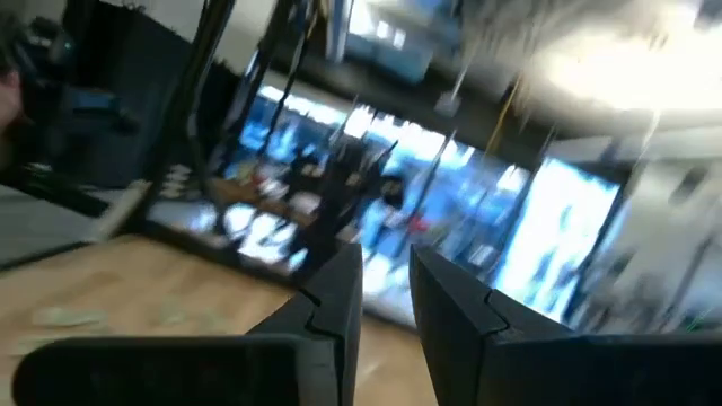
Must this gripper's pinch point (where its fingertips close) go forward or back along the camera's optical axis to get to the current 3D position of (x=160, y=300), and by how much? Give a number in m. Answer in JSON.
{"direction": "forward", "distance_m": 0.417}

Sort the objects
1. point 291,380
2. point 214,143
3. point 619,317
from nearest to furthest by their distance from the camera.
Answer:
1. point 291,380
2. point 214,143
3. point 619,317

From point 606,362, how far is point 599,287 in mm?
4094

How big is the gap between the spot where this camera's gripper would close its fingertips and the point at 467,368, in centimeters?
4.4

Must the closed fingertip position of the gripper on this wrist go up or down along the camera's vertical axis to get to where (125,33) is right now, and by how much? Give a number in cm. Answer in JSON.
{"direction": "up", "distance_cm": 112.8}

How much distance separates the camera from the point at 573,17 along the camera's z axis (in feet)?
8.712

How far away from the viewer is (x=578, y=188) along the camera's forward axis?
3573 mm

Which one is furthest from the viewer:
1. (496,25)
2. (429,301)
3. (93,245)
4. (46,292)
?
(496,25)

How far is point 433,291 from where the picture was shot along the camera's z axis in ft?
0.278

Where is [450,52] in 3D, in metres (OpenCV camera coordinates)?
(0.862, -1.377, 3.415)

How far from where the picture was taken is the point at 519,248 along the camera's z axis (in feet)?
12.225

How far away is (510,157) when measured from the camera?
12.124 ft

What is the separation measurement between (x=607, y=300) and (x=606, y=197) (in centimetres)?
96.0

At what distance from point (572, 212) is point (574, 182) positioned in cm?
29.9

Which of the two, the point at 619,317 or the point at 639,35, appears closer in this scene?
the point at 639,35

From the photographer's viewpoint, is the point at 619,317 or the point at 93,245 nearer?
the point at 93,245

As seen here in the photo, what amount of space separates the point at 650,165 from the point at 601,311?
4.590 feet

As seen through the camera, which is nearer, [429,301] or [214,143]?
[429,301]

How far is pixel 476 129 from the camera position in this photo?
3.665m

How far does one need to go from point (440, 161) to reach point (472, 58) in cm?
101.1

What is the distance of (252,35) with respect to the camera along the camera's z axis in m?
2.523

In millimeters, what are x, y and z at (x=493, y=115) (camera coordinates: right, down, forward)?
(1343, -841, 3641)

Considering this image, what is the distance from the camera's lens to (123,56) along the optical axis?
8.021ft

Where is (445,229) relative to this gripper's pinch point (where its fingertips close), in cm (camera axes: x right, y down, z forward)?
(89.4, 28.3, 372.5)

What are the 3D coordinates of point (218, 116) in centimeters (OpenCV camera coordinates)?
(-91.5, -54.9, 240.8)

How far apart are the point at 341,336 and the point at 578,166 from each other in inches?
162.68

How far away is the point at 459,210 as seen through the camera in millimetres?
3799
